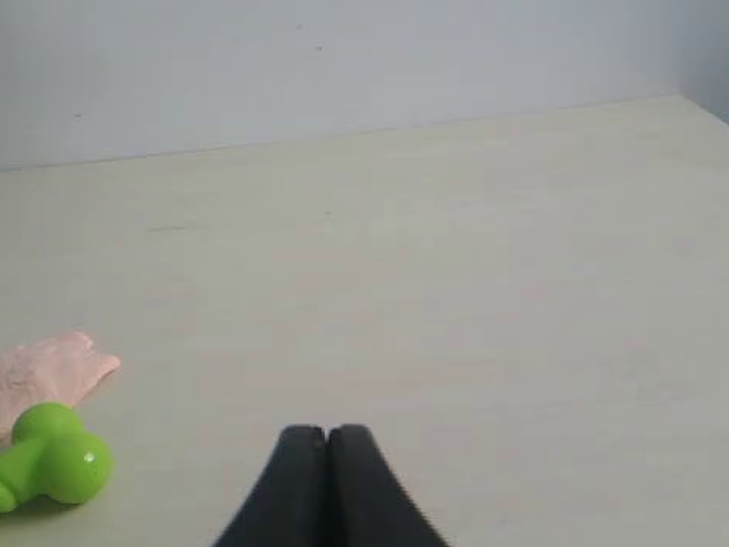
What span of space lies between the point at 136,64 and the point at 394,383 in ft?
1.230

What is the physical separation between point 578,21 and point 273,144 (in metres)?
0.280

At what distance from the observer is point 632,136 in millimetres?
659

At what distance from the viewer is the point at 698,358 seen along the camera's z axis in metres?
0.417

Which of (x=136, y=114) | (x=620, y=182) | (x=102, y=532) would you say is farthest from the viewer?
(x=136, y=114)

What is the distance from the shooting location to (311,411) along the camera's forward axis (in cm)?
39.3

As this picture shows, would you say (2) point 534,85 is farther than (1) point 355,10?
Yes

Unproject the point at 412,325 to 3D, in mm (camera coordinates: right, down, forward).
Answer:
(28, 31, 451)

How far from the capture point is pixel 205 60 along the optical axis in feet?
2.073

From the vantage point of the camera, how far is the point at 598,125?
0.684 m

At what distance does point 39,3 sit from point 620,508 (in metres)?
0.534

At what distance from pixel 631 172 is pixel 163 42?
1.257 ft

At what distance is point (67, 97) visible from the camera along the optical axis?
2.069 ft

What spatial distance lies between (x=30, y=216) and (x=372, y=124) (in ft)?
0.983

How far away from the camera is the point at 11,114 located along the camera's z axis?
0.630 meters

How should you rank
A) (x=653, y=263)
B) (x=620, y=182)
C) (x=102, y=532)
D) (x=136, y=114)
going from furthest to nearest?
1. (x=136, y=114)
2. (x=620, y=182)
3. (x=653, y=263)
4. (x=102, y=532)

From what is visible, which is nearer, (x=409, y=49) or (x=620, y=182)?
(x=620, y=182)

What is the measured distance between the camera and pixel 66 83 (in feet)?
2.046

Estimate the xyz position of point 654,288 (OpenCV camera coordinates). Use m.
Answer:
(0.172, 0.009, 0.473)

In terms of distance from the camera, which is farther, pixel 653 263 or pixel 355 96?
pixel 355 96

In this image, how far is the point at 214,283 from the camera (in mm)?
498

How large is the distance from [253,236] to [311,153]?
0.144 metres

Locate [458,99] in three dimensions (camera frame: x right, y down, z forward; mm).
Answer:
(83, -155, 690)
